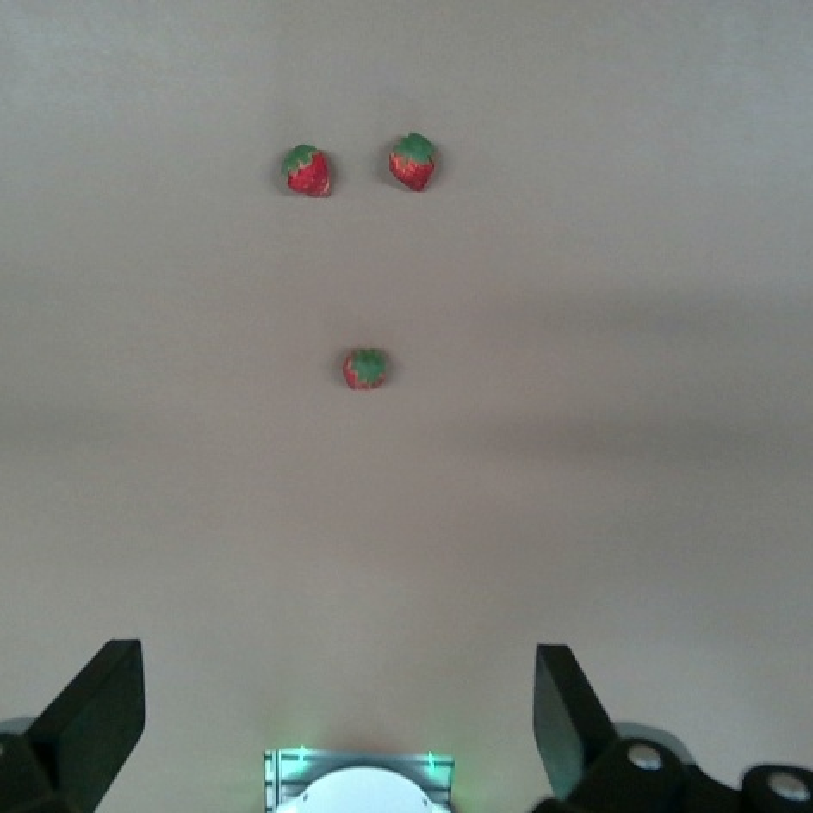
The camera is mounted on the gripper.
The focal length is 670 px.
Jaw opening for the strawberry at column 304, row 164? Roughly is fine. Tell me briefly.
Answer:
Width-wise, the strawberry at column 304, row 164 comes in at 3 cm.
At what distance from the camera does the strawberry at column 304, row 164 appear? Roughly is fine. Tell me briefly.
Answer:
Measured from the camera, the strawberry at column 304, row 164 is 44 cm away.
